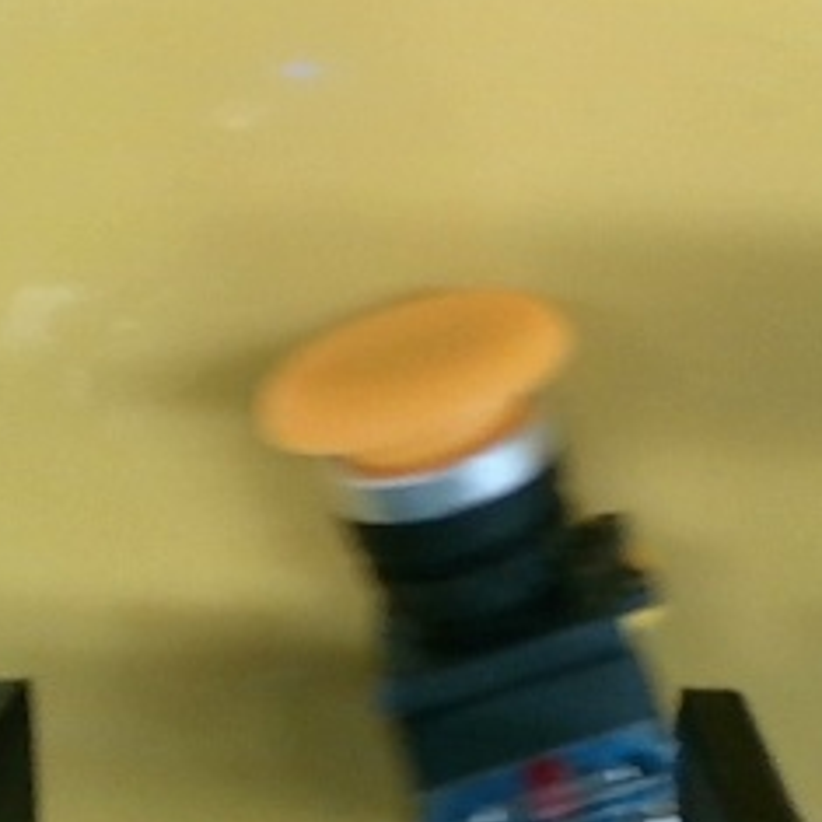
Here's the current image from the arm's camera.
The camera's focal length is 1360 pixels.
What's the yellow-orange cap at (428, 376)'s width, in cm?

Best guess: 4.0 cm.

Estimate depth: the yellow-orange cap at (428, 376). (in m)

0.166 m or so.

